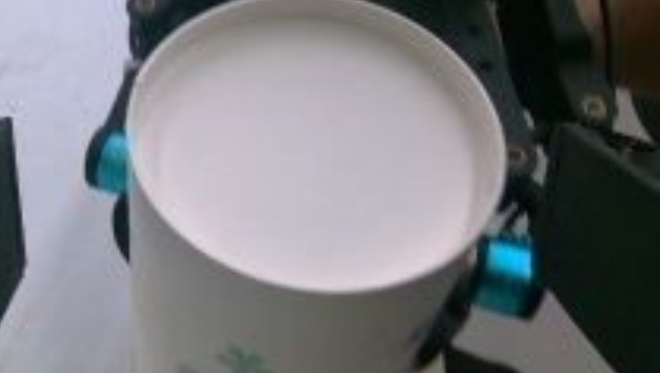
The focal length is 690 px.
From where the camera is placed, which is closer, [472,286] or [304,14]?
[304,14]

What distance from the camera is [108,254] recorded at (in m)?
0.265

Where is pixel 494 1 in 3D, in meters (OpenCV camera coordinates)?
(0.041, -0.047, 0.180)

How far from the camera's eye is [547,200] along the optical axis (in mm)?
104

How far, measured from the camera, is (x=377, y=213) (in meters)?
0.099

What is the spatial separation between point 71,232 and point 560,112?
19.1cm

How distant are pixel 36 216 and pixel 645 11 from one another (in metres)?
0.252

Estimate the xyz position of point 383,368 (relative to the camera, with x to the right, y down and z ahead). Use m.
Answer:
(0.008, 0.028, 0.112)

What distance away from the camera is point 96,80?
35.1cm

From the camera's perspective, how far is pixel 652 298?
0.277ft

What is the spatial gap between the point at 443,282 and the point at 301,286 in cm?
2.3

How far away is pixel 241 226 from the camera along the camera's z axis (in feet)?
0.310

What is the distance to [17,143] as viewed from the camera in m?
0.298

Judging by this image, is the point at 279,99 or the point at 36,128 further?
the point at 36,128

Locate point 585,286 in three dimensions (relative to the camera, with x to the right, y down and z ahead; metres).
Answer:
(0.032, 0.013, 0.095)

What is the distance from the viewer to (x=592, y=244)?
94mm

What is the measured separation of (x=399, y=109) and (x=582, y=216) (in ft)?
0.101

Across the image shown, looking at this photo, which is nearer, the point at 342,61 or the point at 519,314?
the point at 342,61

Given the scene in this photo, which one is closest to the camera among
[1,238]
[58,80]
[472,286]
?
[1,238]

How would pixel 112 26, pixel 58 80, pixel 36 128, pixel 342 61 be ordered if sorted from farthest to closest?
pixel 112 26, pixel 58 80, pixel 36 128, pixel 342 61

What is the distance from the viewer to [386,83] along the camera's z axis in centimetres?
11.2

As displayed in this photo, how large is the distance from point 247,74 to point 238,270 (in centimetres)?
3.4

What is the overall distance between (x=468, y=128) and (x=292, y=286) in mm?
41
